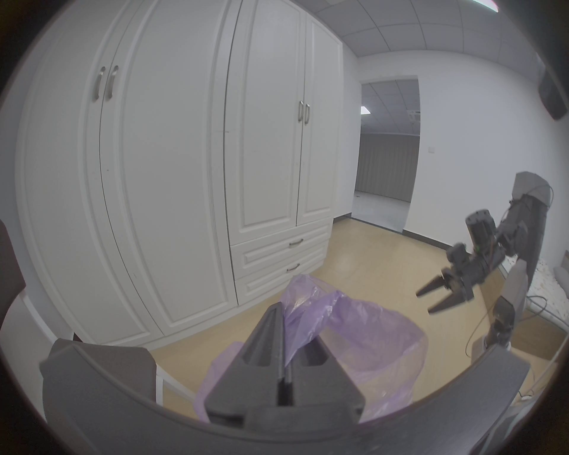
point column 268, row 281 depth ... 33.7 inches
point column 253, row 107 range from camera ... 19.3 inches
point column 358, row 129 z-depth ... 83.1 inches
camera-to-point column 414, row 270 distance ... 45.9 inches
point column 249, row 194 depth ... 24.1 inches
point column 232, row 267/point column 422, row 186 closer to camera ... point column 232, row 267
